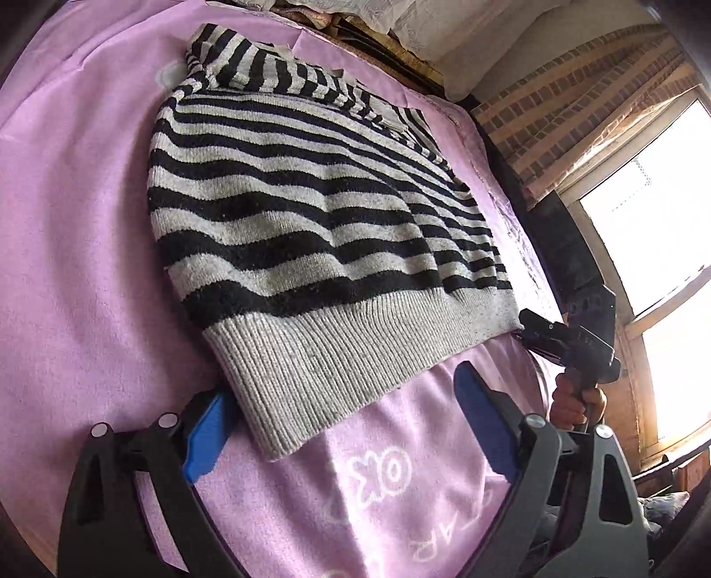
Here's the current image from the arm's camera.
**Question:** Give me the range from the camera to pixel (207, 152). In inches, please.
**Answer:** Roughly 5.0 in from the viewpoint.

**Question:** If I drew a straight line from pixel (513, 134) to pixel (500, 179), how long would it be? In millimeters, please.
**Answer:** 160 mm

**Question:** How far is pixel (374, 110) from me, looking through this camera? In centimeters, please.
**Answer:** I'd estimate 32.1 cm.

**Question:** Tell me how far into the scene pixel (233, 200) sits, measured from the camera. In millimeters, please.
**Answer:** Its depth is about 124 mm.

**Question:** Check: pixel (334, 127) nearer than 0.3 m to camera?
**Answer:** Yes.

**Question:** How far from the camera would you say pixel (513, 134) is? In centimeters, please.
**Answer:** Maybe 64.1 cm.

